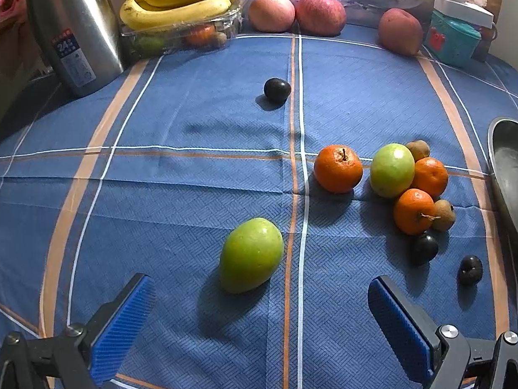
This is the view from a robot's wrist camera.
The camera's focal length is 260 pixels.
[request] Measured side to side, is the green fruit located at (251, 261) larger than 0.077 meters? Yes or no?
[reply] no
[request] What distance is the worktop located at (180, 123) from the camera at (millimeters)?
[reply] about 254 millimeters
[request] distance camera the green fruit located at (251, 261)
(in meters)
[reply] about 0.157 meters
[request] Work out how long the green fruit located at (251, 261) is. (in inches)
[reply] about 2.2 inches
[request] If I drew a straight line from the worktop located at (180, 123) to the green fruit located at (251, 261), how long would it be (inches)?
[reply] about 6.8 inches
